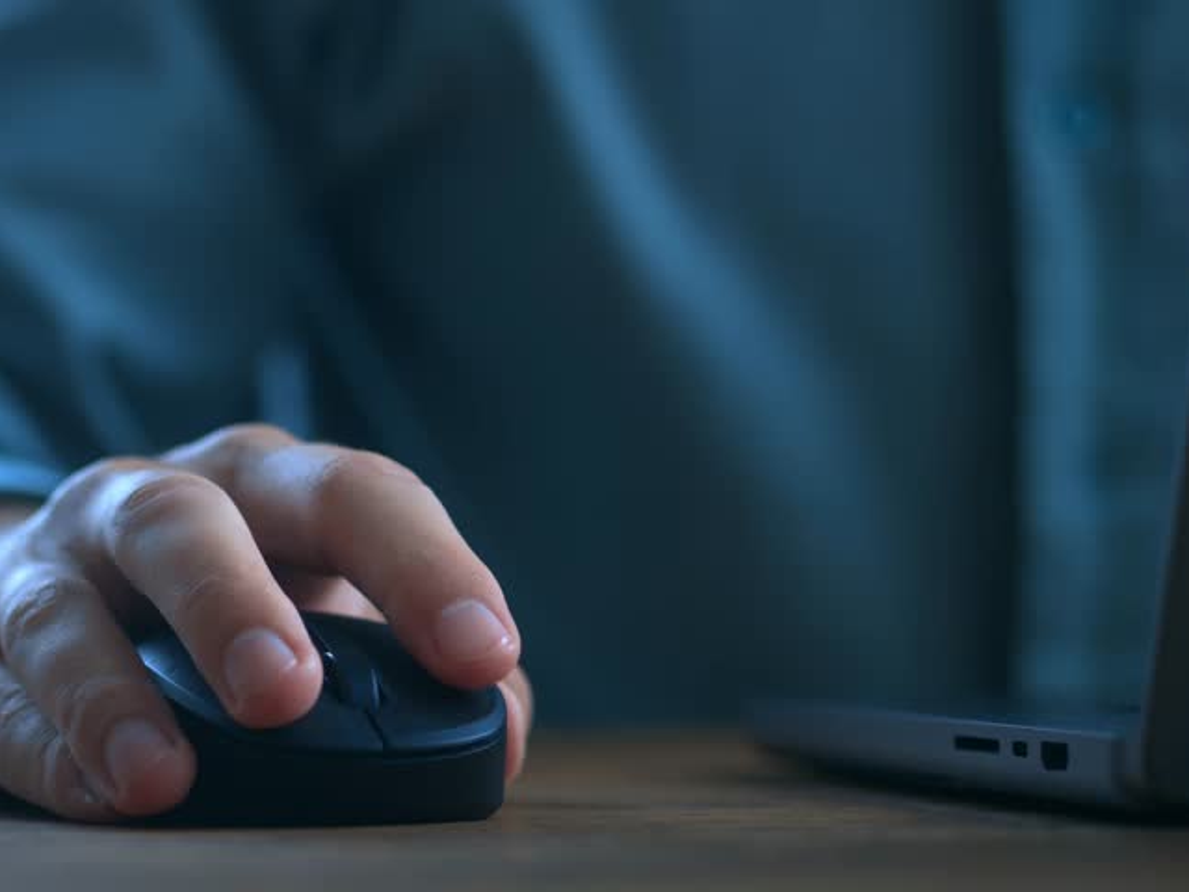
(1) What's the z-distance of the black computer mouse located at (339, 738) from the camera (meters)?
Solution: 0.448 meters.
